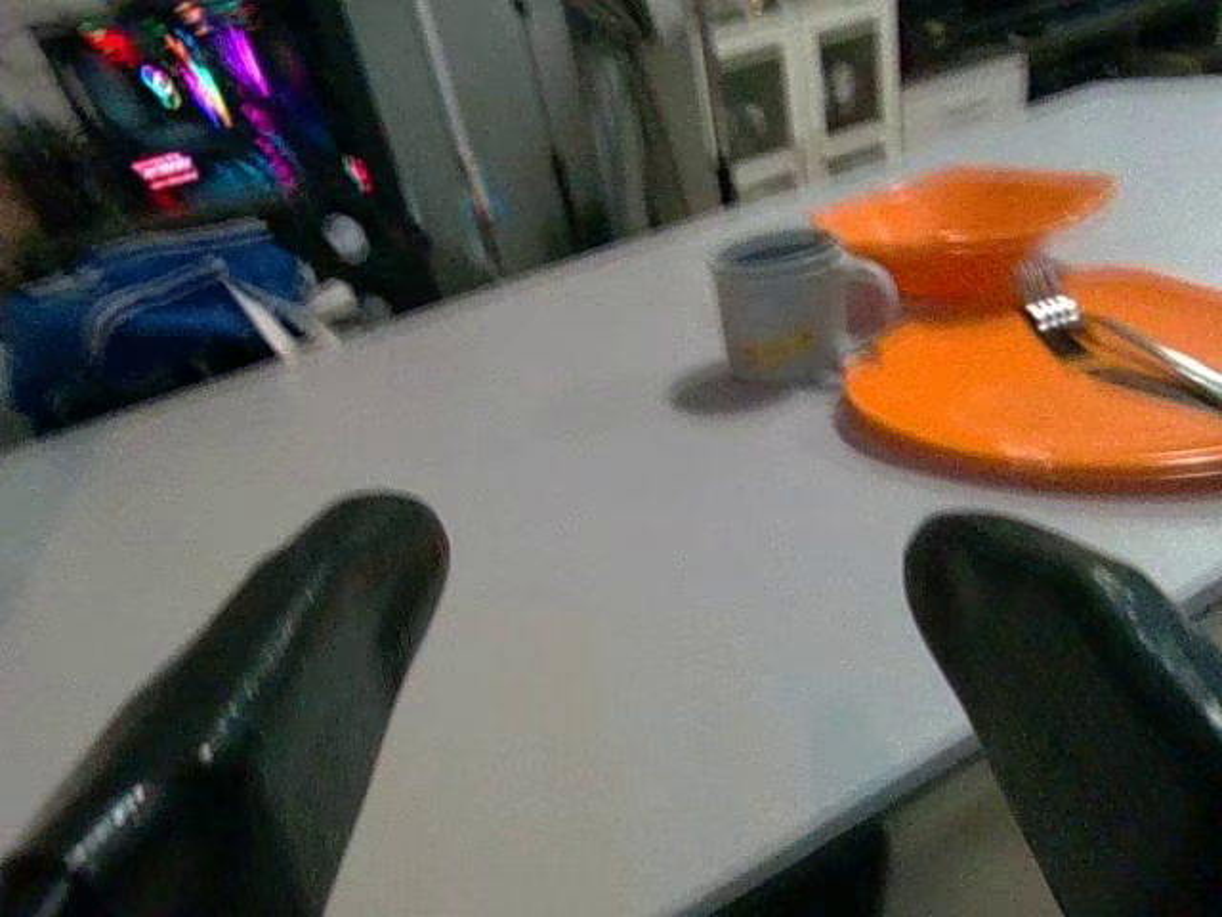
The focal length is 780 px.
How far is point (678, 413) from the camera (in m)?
0.468
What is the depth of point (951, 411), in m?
0.396
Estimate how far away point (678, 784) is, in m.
0.248
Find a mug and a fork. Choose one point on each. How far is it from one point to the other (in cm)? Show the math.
Mug: pixel (795, 297), depth ≈ 44.5 cm
Fork: pixel (1054, 314), depth ≈ 45.5 cm
Difference across the image ≈ 15.6 cm
Depth difference = 45.5 - 44.5 = 1.0 cm
Straight-line distance = √(difference across the image² + depth difference²) = √(15.6² + 1.0²) = 15.6 cm
